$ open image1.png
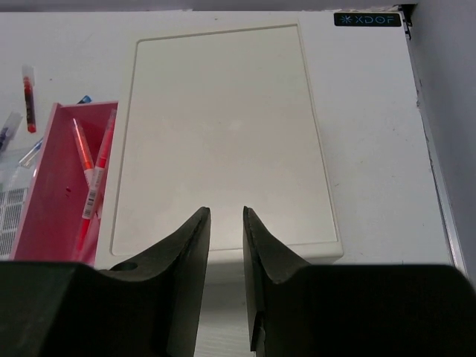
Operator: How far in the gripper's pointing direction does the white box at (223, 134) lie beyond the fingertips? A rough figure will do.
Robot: 97 millimeters
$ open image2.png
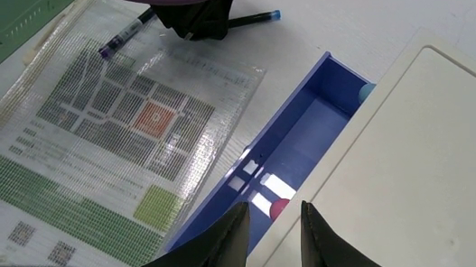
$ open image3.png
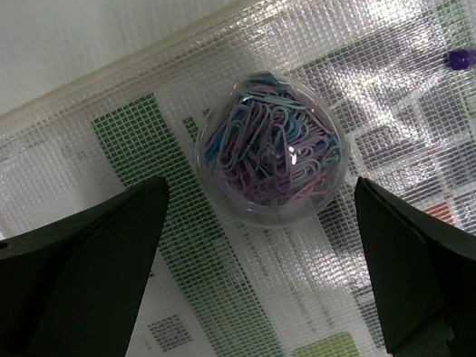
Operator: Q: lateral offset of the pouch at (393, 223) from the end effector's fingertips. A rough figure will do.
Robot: 41 millimeters to the right
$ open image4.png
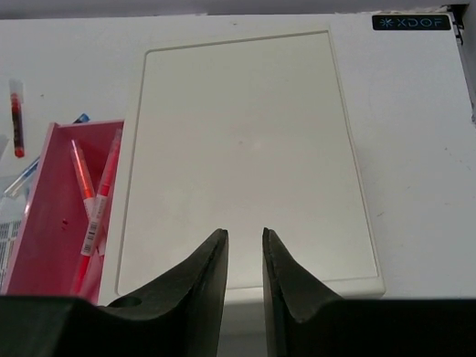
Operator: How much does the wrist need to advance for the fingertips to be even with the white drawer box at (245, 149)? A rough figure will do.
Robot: 106 millimeters
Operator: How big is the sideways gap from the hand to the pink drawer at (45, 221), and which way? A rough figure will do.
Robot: 154 millimeters to the left
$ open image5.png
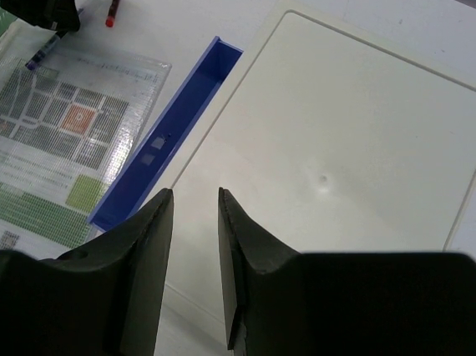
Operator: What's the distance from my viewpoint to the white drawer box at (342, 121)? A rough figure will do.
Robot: 211 millimeters
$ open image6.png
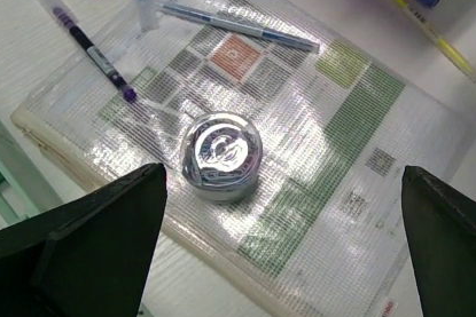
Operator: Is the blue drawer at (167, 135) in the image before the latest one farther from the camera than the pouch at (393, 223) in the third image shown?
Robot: yes
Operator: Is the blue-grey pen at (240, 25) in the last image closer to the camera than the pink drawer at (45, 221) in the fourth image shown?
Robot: no
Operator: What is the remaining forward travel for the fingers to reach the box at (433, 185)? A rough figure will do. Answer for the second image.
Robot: 45 millimeters
